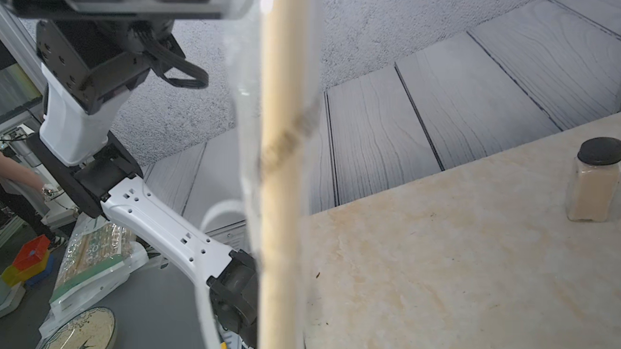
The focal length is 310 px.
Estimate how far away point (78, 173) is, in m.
0.376
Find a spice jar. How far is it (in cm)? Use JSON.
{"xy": [596, 163], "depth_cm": 39.5}
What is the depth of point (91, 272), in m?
0.645
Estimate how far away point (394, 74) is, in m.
0.565
